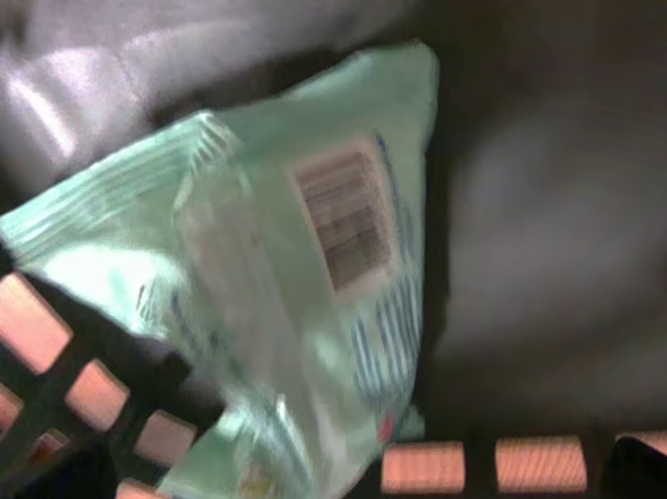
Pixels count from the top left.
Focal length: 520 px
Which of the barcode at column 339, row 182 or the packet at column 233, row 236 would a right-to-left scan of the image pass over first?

The barcode.

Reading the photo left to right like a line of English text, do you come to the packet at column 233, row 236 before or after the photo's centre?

Before.

